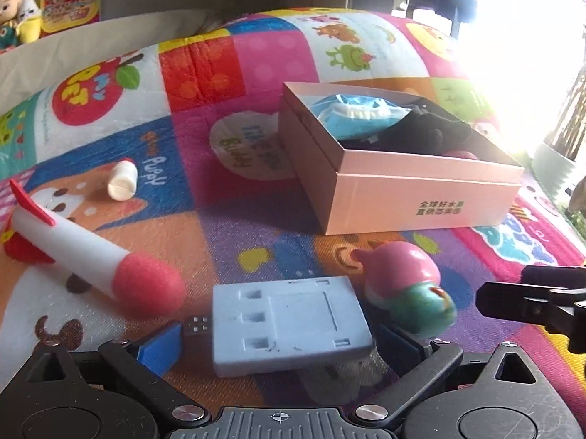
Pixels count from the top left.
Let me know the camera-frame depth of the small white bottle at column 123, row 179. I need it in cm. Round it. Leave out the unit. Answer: 23
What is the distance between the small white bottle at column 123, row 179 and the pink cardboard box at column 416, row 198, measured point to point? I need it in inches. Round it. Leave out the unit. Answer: 9
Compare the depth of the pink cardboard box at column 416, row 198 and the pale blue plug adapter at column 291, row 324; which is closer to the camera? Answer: pale blue plug adapter
